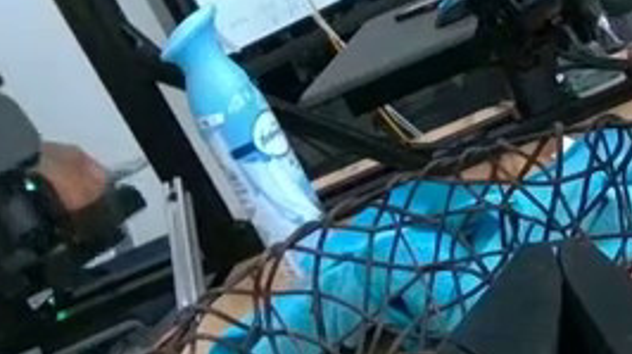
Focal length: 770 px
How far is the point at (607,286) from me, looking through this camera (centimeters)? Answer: About 8 cm.
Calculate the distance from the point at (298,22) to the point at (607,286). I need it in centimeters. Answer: About 362 cm.
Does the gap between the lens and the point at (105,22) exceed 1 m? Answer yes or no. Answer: No.
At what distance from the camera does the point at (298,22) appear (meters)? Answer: About 3.63 m.
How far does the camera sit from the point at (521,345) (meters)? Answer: About 0.07 m.
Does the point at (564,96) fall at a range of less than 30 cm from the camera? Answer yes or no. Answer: No.
